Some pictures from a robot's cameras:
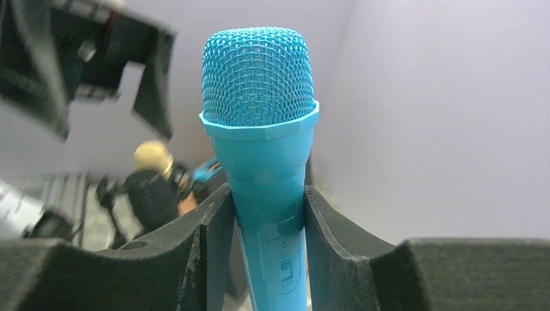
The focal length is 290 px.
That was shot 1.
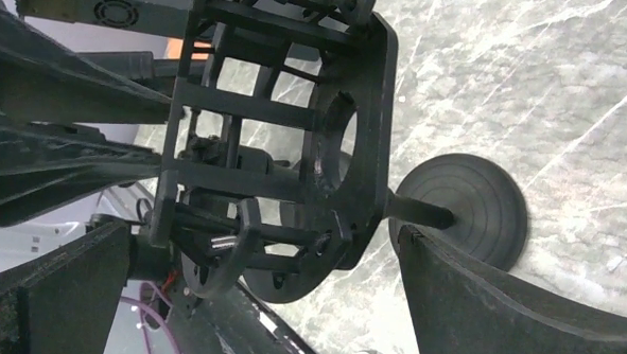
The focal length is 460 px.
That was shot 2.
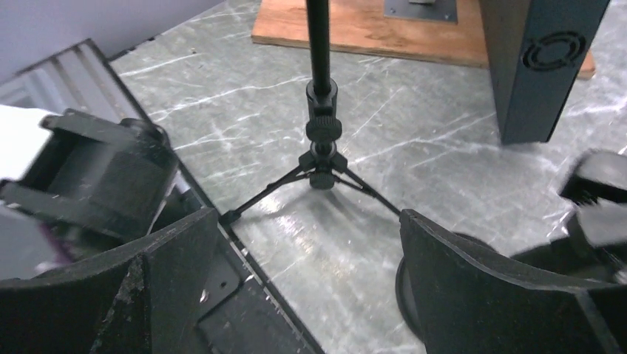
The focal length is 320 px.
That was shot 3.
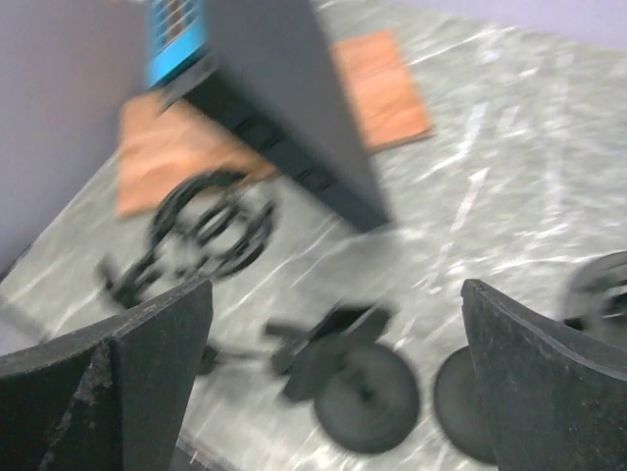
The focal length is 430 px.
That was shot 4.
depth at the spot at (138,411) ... 10.4 cm.
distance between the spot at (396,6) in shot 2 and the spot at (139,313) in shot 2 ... 55.2 cm.
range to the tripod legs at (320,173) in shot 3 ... 27.5 cm.
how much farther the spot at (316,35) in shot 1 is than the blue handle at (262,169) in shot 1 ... 72.9 cm.
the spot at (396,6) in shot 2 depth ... 46.4 cm.
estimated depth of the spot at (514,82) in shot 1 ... 49.3 cm.
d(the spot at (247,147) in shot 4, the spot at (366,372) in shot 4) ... 24.9 cm.
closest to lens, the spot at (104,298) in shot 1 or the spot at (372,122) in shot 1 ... The spot at (104,298) in shot 1.
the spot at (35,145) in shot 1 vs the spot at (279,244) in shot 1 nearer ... The spot at (279,244) in shot 1.
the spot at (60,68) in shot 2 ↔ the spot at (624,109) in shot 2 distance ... 33.6 cm.
